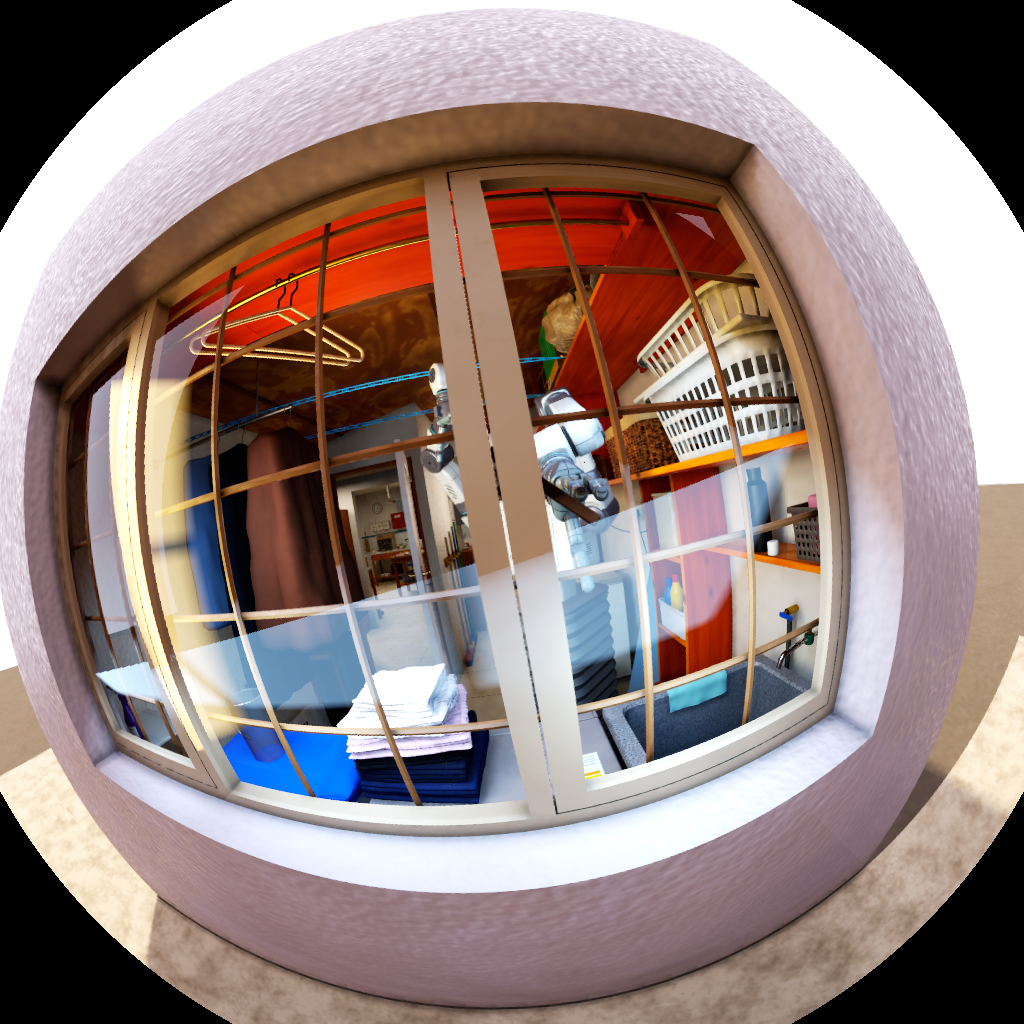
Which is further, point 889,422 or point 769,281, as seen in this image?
point 769,281

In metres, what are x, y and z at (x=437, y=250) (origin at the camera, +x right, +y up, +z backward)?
(-0.087, 0.304, -0.324)

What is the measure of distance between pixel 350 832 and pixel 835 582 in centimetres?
79.0

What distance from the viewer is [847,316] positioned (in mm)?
258

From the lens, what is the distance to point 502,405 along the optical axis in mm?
327

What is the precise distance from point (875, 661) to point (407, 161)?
38.55 inches

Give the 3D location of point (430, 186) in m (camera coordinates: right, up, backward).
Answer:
(-0.110, 0.440, -0.322)

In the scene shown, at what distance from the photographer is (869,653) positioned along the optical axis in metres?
0.291

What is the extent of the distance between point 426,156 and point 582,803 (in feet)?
2.949

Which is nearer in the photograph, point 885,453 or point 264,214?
point 885,453

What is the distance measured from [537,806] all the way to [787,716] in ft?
1.246

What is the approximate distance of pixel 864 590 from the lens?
1.027 feet

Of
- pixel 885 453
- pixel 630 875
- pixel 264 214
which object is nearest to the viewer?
pixel 630 875

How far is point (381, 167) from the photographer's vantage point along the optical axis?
302mm

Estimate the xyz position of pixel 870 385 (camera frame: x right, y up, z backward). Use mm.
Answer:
(460, 162, -260)

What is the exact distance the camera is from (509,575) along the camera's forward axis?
1.080 feet

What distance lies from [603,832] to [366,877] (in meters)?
0.314

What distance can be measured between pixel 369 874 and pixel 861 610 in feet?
2.517

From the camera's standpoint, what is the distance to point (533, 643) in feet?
1.085

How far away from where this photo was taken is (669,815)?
0.305 meters

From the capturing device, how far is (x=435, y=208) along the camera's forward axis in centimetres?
32.3

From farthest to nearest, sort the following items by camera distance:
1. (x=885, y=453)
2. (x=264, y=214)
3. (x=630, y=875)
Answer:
(x=264, y=214)
(x=885, y=453)
(x=630, y=875)

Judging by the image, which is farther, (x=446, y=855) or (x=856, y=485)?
(x=856, y=485)
